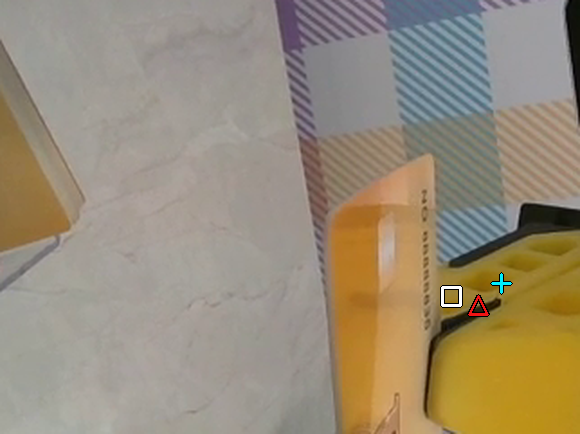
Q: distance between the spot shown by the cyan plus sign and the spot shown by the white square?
Approx. 1.2 cm

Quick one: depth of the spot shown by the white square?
Approx. 14.1 cm

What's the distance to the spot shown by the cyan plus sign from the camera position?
Approx. 14.5 cm

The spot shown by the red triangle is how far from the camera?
Approx. 13.4 cm

